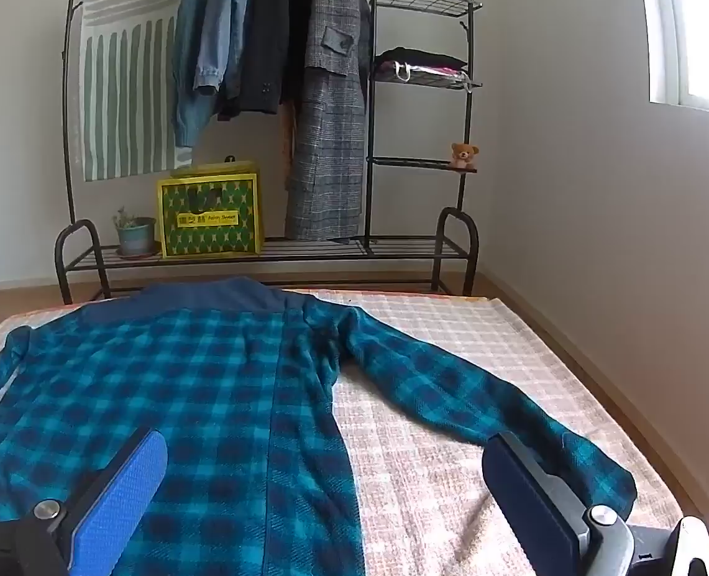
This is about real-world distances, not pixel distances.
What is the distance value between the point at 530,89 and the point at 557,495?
1.705 metres

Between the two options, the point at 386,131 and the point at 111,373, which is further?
the point at 386,131

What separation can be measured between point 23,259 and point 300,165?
1.626m

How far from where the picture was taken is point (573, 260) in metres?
1.237

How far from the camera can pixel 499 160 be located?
5.439ft

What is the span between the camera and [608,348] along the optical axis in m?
1.059

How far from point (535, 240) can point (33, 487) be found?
1.678 meters

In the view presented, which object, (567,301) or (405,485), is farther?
(567,301)

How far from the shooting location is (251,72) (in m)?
0.879

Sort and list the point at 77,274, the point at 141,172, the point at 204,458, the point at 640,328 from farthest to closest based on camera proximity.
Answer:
1. the point at 77,274
2. the point at 141,172
3. the point at 640,328
4. the point at 204,458

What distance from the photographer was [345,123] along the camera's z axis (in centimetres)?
105.9

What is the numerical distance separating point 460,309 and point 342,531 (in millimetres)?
564

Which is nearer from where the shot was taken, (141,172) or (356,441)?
(356,441)

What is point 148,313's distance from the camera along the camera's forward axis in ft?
2.101

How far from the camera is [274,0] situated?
81.5cm

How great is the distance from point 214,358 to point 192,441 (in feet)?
0.558

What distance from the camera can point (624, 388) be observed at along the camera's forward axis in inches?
38.10

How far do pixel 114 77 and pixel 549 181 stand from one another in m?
1.622

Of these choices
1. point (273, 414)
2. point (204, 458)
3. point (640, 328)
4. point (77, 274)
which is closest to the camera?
point (204, 458)

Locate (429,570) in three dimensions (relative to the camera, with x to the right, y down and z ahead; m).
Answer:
(0.070, 0.237, 0.257)

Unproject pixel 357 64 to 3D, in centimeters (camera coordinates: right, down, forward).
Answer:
(2.2, -65.6, 99.2)

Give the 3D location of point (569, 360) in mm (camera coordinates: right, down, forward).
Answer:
(781, 243, 1213)

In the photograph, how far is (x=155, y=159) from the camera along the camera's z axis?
1101mm
